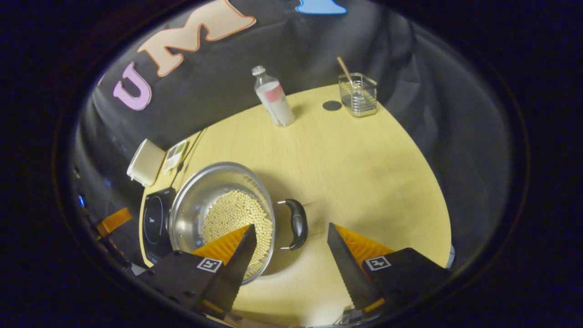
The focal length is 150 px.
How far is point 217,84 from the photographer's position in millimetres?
368

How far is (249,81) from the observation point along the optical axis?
1.277ft

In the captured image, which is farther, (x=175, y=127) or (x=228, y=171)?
(x=175, y=127)

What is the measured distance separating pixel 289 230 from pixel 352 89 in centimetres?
35.2

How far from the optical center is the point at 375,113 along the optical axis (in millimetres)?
312

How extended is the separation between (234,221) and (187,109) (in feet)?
1.678

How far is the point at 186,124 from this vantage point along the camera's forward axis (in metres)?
0.489

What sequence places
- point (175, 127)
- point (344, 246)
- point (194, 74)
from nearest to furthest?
point (344, 246)
point (194, 74)
point (175, 127)

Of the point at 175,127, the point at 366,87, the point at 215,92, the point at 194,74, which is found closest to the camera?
the point at 366,87

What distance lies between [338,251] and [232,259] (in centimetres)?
8.6

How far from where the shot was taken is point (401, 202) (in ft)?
0.660

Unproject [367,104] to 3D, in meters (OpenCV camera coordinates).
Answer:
(0.181, -0.172, 0.285)

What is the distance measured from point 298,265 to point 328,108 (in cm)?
42.9

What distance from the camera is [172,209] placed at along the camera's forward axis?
0.245 m

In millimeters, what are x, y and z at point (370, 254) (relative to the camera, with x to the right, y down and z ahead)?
(56, 71, 75)

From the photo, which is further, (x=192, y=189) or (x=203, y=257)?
(x=192, y=189)

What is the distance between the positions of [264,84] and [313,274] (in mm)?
432

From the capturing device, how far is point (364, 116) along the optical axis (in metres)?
0.320

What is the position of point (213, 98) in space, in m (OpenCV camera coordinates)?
(-0.285, -0.285, 0.418)

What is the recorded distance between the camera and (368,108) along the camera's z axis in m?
0.295

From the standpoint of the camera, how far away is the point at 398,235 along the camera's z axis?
17.3 cm

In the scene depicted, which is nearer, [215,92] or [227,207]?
[227,207]

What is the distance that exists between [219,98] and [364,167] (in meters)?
0.521
